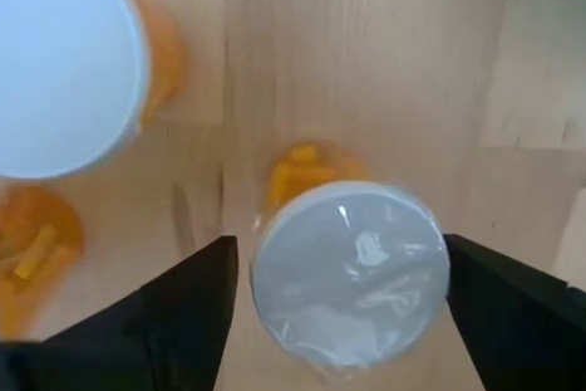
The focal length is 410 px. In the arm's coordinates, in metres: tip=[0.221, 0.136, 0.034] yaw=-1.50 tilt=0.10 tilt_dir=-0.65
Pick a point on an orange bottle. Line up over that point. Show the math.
Orange bottle: pixel (347, 274)
Going straight down, the gripper lands at: (340, 261)
Error right in the picture ≈ -0.002 m
Error up in the picture ≈ 0.005 m (measured in the arm's xy plane; from this camera angle, the point appears below the landing spot)
Picture right, in the arm's axes = (cos(yaw), sin(yaw)) = (cos(-1.50), sin(-1.50)) = (0.071, -0.997)
Picture up, in the arm's axes = (-sin(yaw), cos(yaw)) = (0.997, 0.071)
Move = error right × picture right + error up × picture up = -0.002 × (0.071, -0.997) + 0.005 × (0.997, 0.071) = (0.005, 0.002) m
New position = tip + move = (0.221, 0.136) + (0.005, 0.002) = (0.226, 0.138) m
Length of the move = √(0.005² + 0.002²) = 0.005 m
Already lined up (within 0.02 m)? 0.005 < 0.02, so yes
